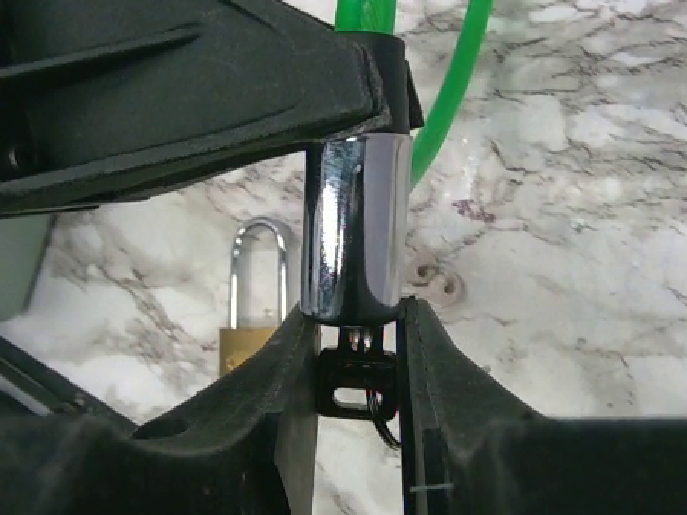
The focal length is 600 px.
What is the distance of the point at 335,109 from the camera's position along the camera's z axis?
0.110 metres

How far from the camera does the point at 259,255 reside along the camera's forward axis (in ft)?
1.290

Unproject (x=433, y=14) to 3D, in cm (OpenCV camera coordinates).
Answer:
(5.1, -13.9, 33.4)

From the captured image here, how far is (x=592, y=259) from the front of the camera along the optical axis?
280 mm

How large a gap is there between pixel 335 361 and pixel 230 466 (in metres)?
0.066

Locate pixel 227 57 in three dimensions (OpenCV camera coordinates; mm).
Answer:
(-22, -38, 115)

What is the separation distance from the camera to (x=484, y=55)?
31.6cm

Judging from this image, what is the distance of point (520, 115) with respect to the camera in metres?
0.303

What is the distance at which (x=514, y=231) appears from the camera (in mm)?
302

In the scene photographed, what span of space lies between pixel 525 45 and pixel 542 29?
0.011 m

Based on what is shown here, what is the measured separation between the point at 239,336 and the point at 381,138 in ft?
0.918

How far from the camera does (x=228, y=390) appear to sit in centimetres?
9.1

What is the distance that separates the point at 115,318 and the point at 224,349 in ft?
0.414

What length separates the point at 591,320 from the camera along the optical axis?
279mm

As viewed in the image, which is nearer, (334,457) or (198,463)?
(198,463)

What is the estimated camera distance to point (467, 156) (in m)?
0.318

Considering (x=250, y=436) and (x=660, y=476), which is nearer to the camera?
(x=660, y=476)

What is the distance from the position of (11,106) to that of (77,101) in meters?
0.013

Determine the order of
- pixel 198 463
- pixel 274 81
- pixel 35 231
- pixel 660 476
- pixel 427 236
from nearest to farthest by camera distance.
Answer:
pixel 660 476 → pixel 198 463 → pixel 274 81 → pixel 427 236 → pixel 35 231

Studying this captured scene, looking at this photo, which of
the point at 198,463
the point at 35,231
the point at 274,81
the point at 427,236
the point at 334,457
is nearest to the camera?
the point at 198,463

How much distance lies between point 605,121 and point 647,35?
0.146ft

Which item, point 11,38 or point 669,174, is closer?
point 11,38

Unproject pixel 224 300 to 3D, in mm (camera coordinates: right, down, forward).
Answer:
(-79, 28, 408)
